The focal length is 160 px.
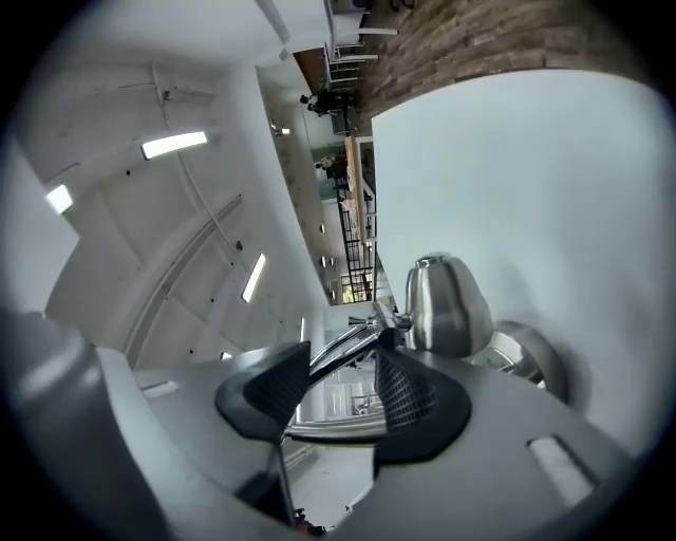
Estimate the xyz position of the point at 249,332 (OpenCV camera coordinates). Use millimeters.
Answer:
(-2378, 1683, 3555)

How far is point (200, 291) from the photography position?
7.443 ft

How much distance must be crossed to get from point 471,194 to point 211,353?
372.8cm

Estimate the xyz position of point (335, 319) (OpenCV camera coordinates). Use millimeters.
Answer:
(-265, 1937, 5621)

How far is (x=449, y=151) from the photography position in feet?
0.545

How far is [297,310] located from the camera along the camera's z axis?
20.652ft

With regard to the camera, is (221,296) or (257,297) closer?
(221,296)

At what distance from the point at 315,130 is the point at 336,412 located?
9798 millimetres

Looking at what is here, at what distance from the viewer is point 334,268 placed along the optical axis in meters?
5.871

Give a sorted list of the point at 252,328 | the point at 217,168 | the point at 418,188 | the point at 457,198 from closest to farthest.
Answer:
1. the point at 457,198
2. the point at 418,188
3. the point at 217,168
4. the point at 252,328

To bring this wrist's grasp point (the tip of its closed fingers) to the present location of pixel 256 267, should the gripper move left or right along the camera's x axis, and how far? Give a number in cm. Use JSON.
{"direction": "left", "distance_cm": 174.2}

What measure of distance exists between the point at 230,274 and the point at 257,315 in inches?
58.39

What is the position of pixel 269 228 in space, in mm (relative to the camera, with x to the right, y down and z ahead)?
(-2067, -1080, 4207)

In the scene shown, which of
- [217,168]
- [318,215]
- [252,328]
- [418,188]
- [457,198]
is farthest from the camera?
[318,215]

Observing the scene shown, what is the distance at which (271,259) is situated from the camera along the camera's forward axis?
5.018 m

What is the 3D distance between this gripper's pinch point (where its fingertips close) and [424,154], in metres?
0.324

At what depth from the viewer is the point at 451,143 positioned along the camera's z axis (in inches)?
6.11

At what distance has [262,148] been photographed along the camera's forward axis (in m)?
2.750

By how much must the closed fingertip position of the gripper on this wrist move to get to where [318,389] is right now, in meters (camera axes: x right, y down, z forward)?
(-0.778, 3.935, 4.262)

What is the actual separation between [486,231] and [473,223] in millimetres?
24

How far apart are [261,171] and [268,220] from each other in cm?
130.5

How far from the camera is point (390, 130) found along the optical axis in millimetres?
337

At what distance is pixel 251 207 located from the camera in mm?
3691

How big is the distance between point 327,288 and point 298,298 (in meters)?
1.345

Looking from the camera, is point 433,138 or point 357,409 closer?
point 433,138

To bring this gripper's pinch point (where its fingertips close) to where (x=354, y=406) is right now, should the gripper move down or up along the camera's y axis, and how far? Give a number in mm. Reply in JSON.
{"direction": "down", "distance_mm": 4356}

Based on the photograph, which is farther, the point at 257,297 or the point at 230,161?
the point at 257,297
